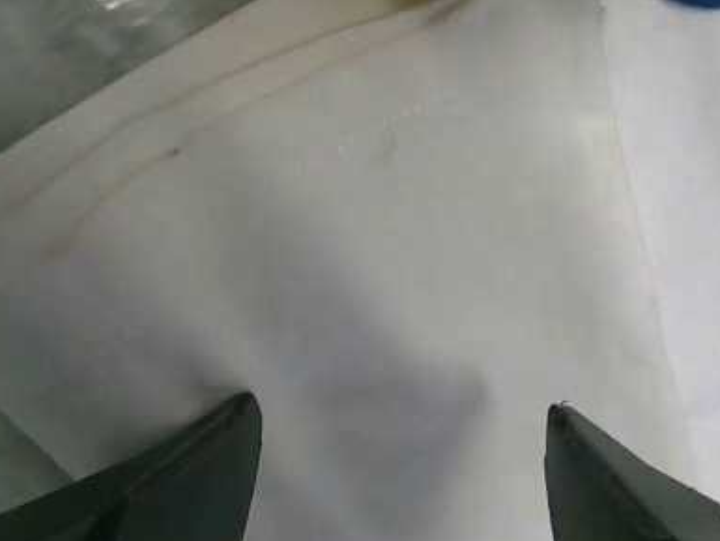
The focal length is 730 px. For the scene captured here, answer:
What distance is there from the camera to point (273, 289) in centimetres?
14.8

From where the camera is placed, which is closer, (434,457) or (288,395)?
(288,395)

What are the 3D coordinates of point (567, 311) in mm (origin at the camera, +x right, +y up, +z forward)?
(53, -10, 182)

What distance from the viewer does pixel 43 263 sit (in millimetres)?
128

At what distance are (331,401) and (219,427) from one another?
38mm

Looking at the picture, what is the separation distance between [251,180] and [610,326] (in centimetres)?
10.5

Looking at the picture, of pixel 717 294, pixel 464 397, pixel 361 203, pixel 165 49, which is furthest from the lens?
pixel 717 294

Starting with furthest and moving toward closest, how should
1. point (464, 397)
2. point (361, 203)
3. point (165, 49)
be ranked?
point (464, 397) > point (361, 203) > point (165, 49)

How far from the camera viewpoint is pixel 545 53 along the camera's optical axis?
0.158m

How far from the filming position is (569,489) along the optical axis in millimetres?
118

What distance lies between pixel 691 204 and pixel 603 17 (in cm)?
5.9

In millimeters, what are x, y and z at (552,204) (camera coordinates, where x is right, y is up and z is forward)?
(45, 15, 170)

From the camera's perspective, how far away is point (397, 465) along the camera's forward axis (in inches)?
6.81

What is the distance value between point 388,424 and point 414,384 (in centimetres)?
1.1

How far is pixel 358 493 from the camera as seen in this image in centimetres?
17.0

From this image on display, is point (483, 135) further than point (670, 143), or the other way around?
point (670, 143)

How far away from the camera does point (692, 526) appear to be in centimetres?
8.0

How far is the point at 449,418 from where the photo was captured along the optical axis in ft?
0.576

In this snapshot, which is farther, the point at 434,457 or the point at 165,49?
the point at 434,457

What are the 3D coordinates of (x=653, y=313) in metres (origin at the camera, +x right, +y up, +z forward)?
(0.081, -0.012, 0.196)

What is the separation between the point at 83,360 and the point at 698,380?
17.4 cm

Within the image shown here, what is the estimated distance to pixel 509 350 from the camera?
0.177 meters

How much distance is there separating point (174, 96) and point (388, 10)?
1.69 inches
